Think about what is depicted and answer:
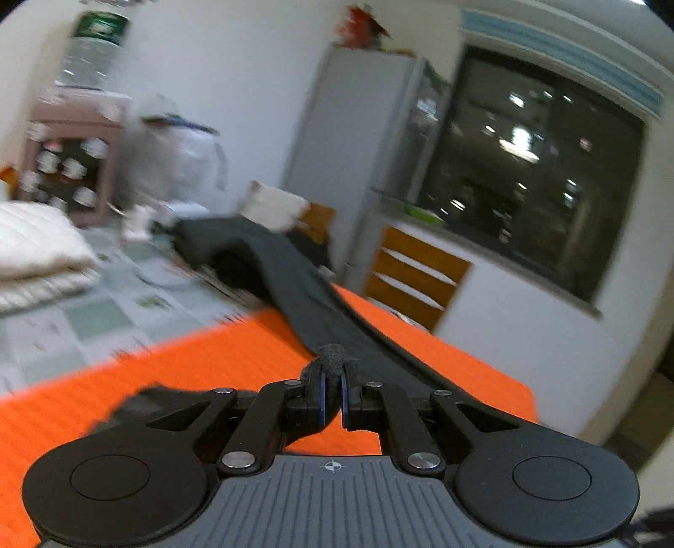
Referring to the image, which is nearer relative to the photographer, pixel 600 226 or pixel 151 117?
pixel 151 117

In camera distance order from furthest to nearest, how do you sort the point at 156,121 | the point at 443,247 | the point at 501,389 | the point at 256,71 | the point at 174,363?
1. the point at 443,247
2. the point at 256,71
3. the point at 156,121
4. the point at 501,389
5. the point at 174,363

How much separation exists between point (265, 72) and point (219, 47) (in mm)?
286

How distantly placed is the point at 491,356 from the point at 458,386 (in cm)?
159.7

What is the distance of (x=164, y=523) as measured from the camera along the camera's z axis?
0.04 metres

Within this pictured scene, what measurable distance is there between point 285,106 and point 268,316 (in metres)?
1.24

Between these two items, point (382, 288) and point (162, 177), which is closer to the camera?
point (162, 177)

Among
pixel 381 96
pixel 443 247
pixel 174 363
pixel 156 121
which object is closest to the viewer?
pixel 174 363

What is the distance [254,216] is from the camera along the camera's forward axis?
1.36m

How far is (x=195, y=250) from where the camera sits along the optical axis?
58.8 centimetres

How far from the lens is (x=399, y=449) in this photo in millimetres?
65

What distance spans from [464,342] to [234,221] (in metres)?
1.68

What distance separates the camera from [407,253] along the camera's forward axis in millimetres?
1314

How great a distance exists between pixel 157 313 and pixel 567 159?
7.149 ft

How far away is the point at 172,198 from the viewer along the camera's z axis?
2.430 ft

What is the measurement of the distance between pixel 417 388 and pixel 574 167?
1919mm

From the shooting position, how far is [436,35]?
1.48 metres

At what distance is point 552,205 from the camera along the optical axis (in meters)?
1.54

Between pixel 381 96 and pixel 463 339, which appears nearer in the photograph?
pixel 381 96

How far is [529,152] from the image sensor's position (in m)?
1.55

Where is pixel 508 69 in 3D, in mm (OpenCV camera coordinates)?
(1166, -1487, 1460)

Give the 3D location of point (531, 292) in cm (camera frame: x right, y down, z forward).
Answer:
(120.8, -0.7, 165.9)

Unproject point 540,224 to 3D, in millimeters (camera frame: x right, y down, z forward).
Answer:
(1267, -422, 1603)
